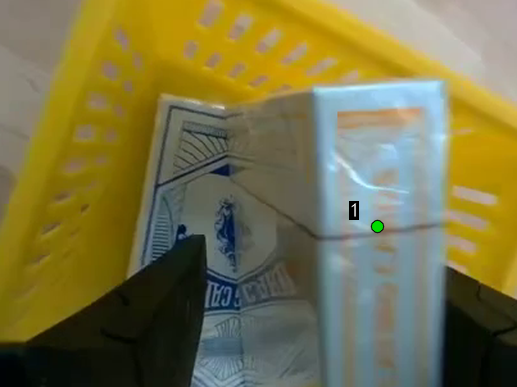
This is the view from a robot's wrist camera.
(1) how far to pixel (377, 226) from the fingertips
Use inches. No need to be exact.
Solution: 2 inches.
